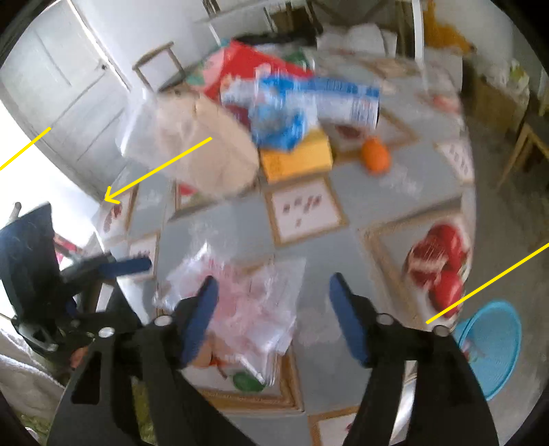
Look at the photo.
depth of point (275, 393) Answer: 12.2 centimeters
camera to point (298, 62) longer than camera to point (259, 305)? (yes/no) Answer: Yes
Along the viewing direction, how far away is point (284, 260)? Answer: 17.9 centimeters
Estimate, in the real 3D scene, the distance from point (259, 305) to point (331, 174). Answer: 14.6 centimeters
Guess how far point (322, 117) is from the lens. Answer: 21.5 centimeters
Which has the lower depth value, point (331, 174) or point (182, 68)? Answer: Point (331, 174)
